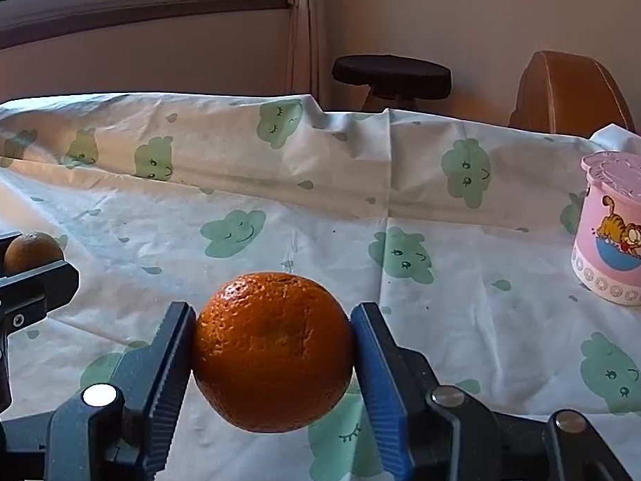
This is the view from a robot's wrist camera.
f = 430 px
The breadth of the large orange @ <274, 342> is about 4.1 cm.
The picture puts the large orange @ <274, 342> at a depth of 10.0 cm.
